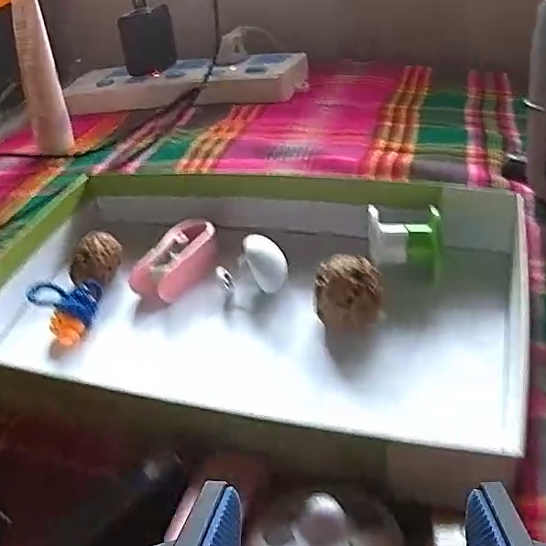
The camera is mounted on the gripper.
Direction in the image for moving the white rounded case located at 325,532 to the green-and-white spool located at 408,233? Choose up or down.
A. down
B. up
B
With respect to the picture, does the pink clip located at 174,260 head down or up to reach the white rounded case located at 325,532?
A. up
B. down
B
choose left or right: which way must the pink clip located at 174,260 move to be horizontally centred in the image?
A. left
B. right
B
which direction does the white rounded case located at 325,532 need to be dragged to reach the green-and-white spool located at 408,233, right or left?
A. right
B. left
A
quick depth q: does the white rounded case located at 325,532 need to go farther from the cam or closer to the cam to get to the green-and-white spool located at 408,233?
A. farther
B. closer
A
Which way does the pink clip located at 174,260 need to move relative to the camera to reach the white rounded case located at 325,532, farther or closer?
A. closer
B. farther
A
